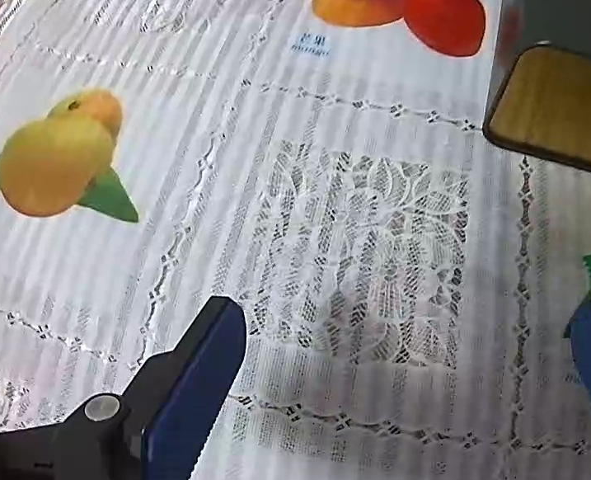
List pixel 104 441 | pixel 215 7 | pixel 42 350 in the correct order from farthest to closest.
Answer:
pixel 215 7 → pixel 42 350 → pixel 104 441

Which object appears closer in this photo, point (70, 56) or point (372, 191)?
point (372, 191)

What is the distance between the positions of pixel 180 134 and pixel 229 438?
0.115 m

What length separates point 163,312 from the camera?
171 mm

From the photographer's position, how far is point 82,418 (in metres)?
0.079

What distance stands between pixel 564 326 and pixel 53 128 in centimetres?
21.9

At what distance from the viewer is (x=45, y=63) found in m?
0.218

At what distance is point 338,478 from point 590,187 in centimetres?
14.6

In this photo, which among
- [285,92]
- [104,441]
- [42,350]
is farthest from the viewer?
[285,92]

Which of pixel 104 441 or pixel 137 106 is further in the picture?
pixel 137 106

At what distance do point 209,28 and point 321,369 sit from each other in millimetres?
156

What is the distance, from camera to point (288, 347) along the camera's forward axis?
6.44 inches

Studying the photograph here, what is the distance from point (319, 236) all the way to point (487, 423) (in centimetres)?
8.5

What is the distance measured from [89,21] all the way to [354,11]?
0.135 metres

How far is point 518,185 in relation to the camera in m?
0.180

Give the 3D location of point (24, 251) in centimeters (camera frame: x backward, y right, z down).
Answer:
(-18.1, -10.8, 0.8)

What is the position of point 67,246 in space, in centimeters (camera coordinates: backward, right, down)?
(-18.1, -8.8, 0.5)

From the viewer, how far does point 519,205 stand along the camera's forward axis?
0.580 ft

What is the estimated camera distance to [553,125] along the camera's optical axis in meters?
0.163

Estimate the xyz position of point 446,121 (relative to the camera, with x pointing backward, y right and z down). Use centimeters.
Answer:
(-19.1, 6.0, -4.7)

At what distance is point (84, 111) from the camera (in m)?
0.205

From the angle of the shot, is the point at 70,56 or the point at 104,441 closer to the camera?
the point at 104,441

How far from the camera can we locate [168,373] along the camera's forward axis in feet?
0.299
